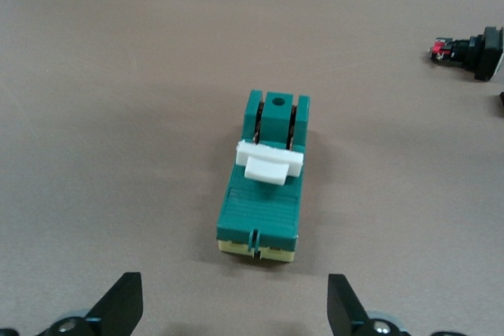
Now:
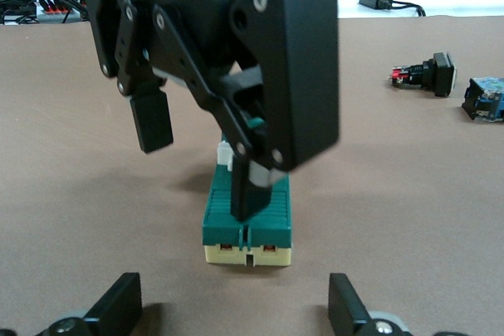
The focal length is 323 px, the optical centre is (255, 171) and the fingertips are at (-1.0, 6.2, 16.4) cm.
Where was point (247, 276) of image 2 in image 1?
[254, 268]
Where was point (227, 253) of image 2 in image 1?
[237, 247]
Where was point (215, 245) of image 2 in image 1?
[227, 241]
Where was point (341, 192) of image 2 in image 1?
[352, 189]
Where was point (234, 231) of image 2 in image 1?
[245, 233]
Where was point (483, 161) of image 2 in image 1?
[503, 167]
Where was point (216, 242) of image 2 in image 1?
[228, 239]
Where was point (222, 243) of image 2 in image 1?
[233, 240]
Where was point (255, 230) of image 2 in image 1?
[263, 234]
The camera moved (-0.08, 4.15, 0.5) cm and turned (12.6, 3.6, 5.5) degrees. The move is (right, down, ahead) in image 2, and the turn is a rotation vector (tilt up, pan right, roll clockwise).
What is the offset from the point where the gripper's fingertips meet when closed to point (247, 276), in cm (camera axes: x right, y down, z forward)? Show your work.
In image 1: (254, 268)
Lens distortion: small
Without the rotation = (254, 268) rotated by (-12.6, -3.6, -5.5) degrees = (246, 353)
Shift in y = 353 - 276 = 77 px
Pixels from centre = 353 - 171 = 182 px
Depth = (focal length * move down - pixels from centre * move ahead) / shift = (323 * 4.15 - 182 * 0.5) / 77 = (1340.45 - 91) / 77 = 1249.45 / 77 = 16.2 cm
Right of the camera = (x - centre x) * depth / focal length = (247 - 255) * 16.2 / 323 = -0.4 cm
Down from the camera = (y - centre y) * depth / focal length = (276 - 171) * 16.2 / 323 = 5.3 cm
From the fingertips = (right, down, depth) - fingertips = (-0.4, 5.3, 16.2) - (-1.0, 6.2, 16.4) = (0.6, -0.9, -0.2) cm
Between the fingers? yes
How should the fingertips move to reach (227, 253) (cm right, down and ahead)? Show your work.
In image 1: (237, 247)
Lens distortion: small
Without the rotation = (237, 247) rotated by (-12.6, -3.6, -5.5) degrees = (226, 331)
Shift in y = 331 - 253 = 78 px
Pixels from centre = 331 - 171 = 160 px
Depth = (focal length * move down - pixels from centre * move ahead) / shift = (323 * 4.15 - 160 * 0.5) / 78 = (1340.45 - 80) / 78 = 1260.45 / 78 = 16.2 cm
Right of the camera = (x - centre x) * depth / focal length = (227 - 255) * 16.2 / 323 = -1.4 cm
Down from the camera = (y - centre y) * depth / focal length = (253 - 171) * 16.2 / 323 = 4.1 cm
From the fingertips = (right, down, depth) - fingertips = (-1.4, 4.1, 16.2) - (-1.0, 6.2, 16.4) = (-0.4, -2.1, -0.2) cm
Between the fingers? no
